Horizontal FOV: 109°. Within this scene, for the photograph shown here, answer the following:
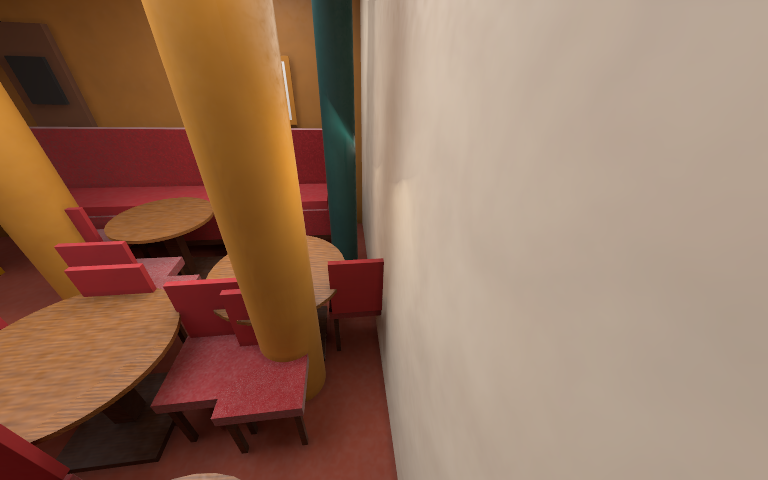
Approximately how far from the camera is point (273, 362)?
1677 mm

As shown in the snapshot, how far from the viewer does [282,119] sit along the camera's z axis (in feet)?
3.49

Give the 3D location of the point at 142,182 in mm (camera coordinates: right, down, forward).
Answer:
(-2741, -653, 3161)

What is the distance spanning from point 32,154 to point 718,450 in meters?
3.40

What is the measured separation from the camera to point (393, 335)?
153.8 centimetres

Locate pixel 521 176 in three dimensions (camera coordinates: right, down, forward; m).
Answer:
(0.178, -0.082, 0.361)

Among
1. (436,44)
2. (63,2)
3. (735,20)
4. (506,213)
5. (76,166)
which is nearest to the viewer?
(735,20)

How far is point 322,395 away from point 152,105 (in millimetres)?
3385

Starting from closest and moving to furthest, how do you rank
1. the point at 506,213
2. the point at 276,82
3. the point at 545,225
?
the point at 545,225, the point at 506,213, the point at 276,82

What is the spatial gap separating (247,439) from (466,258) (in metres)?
2.02

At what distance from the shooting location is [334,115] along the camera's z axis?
220.5 cm

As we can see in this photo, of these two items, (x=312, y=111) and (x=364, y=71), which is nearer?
(x=364, y=71)

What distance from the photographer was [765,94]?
0.15 meters

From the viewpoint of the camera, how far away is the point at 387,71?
1.34 metres

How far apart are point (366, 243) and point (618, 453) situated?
320.2 cm

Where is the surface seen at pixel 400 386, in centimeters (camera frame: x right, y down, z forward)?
(8.2, 72.7, 138.2)

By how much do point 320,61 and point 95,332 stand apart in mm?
2191

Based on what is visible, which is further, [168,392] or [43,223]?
[43,223]

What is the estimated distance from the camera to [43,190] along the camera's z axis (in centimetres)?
209.4

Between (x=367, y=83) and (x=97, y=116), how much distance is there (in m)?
2.95

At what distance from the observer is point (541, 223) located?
32.8cm

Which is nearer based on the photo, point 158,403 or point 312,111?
point 158,403

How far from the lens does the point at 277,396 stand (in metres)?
1.51
